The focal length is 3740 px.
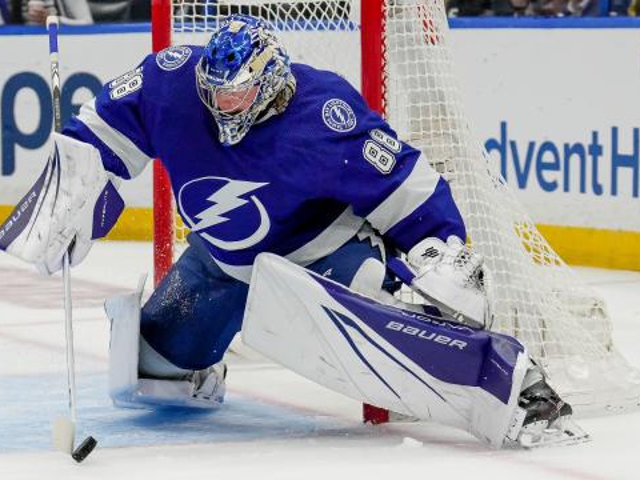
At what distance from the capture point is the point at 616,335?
37.3 feet

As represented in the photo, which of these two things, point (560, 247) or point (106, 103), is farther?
point (560, 247)

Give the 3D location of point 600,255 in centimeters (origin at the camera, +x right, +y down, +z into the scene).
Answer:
(108, 6, 1440)

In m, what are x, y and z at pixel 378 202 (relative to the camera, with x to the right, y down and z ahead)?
(0.12, -0.08, 7.73)

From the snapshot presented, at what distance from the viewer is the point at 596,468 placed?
7.46 m

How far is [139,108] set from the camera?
8.18 m

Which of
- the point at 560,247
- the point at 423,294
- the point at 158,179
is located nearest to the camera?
the point at 423,294

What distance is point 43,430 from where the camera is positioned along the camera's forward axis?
829 cm

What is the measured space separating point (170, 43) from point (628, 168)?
4.06 metres

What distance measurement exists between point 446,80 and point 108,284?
4.55 meters

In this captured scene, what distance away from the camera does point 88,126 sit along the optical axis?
823 centimetres

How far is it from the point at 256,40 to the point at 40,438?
3.41 ft

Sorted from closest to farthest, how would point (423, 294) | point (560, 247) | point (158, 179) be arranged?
point (423, 294)
point (158, 179)
point (560, 247)

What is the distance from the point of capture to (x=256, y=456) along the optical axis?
7659 mm

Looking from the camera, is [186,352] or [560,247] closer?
[186,352]

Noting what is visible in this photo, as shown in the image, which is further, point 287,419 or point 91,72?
point 91,72

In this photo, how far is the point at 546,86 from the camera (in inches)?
574

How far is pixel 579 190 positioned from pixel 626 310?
2.01m

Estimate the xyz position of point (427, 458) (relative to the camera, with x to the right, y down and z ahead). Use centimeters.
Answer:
(22, 45, 765)

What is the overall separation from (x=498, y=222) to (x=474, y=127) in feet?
19.1

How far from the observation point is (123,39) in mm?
16180

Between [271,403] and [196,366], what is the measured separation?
36 cm

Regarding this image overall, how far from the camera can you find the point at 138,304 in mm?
8387
